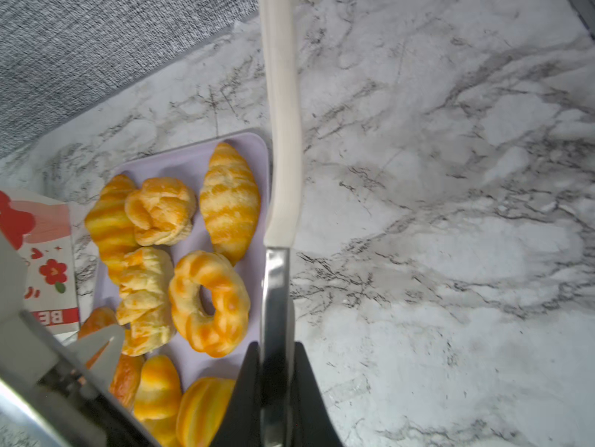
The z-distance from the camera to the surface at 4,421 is 36 cm.
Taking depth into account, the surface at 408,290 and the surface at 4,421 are 60 cm apart.
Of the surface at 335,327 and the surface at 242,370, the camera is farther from the surface at 335,327.
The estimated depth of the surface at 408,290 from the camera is 24 cm.
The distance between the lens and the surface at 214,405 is 23 cm.
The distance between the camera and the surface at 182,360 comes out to 29 cm.
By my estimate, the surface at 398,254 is 25 cm from the camera.
